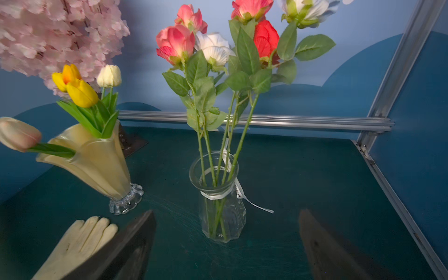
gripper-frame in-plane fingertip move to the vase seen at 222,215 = left by 1 cm, down by 19 cm
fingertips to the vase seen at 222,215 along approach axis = 15 cm
